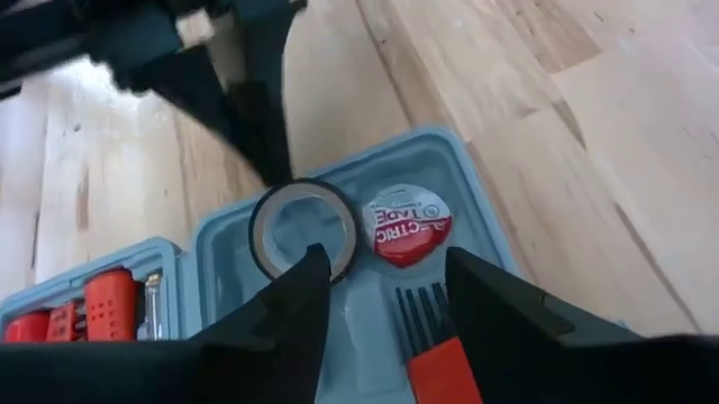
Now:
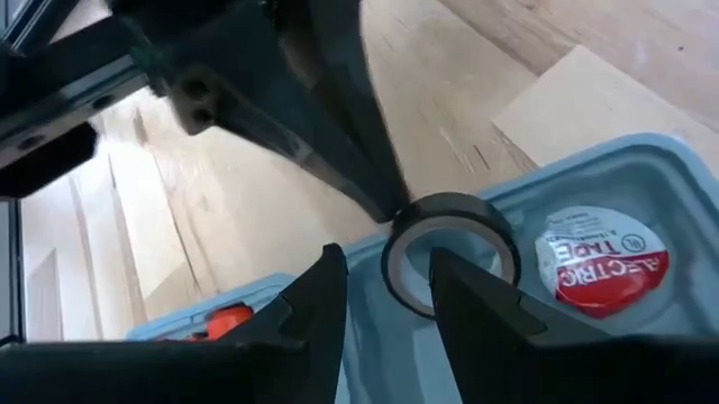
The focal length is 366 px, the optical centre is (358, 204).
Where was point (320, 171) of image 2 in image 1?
moved
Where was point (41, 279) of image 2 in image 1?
out of view
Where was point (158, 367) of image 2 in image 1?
on the gripper
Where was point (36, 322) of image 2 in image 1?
out of view
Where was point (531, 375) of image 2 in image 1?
on the gripper
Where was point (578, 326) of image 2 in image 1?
on the gripper
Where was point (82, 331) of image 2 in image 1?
out of view
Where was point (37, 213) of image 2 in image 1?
out of view
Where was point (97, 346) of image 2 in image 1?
on the gripper
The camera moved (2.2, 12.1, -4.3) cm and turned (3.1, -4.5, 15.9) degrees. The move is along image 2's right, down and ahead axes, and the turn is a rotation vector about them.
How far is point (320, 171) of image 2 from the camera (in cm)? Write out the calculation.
In image 1: it moved, so can't triangulate
Depth by eye ≈ 11.7 cm
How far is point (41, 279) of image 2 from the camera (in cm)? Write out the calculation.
In image 1: out of view, so can't triangulate
Depth by eye ≈ 30.5 cm
